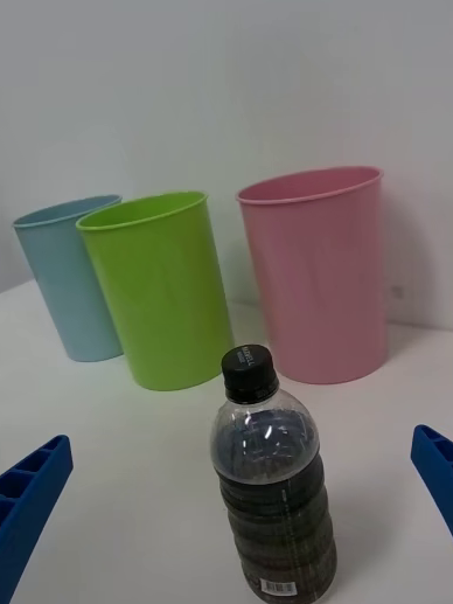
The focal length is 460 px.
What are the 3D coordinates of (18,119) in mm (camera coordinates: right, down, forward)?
(-422, -369, 943)

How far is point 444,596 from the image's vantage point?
11.52 inches

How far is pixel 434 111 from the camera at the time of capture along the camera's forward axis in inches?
19.65

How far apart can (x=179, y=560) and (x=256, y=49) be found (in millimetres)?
582

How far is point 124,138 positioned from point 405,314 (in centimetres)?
54.0

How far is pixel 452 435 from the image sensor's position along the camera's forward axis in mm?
423

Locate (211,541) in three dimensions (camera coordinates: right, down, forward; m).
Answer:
(-0.012, 0.197, 0.370)

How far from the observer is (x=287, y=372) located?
1.849ft

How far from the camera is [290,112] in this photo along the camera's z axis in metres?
0.599

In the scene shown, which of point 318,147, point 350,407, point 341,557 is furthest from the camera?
point 318,147

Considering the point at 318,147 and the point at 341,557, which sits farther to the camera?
the point at 318,147

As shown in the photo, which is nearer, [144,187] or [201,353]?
[201,353]

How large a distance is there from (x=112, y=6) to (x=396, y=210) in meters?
0.515

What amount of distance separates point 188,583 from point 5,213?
103.4 cm

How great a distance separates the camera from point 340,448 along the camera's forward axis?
1.440 ft

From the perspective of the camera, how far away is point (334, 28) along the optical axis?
526 mm

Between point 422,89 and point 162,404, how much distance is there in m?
0.469

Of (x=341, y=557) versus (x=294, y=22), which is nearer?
(x=341, y=557)

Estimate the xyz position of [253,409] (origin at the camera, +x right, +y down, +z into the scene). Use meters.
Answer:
(0.016, 0.062, 0.264)

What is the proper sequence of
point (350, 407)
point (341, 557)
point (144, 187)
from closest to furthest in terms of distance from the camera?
point (341, 557), point (350, 407), point (144, 187)

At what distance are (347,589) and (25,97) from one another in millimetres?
963

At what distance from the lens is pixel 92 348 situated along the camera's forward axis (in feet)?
2.309

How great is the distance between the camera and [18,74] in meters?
0.884
